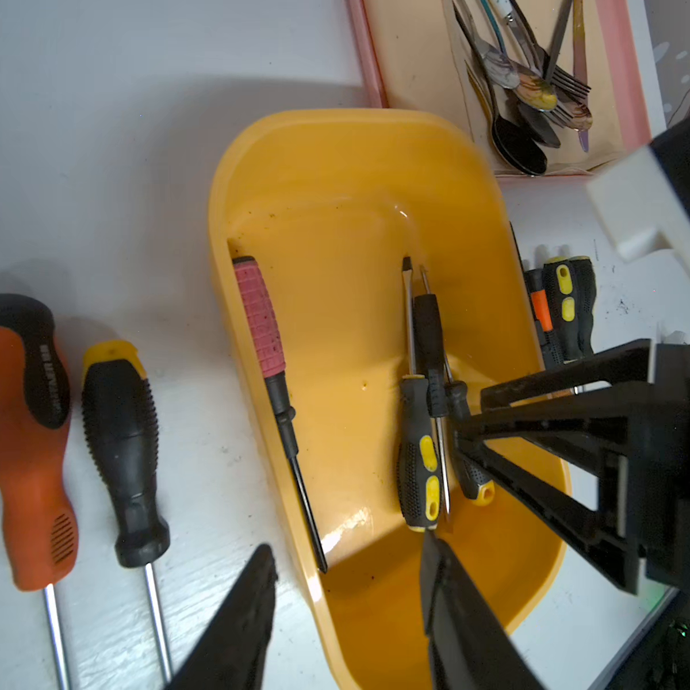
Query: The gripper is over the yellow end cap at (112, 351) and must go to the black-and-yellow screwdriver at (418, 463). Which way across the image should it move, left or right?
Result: right
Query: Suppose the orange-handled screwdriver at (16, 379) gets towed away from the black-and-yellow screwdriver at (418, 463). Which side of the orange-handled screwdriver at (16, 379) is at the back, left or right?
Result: right
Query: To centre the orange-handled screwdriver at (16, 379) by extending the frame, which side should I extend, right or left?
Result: left
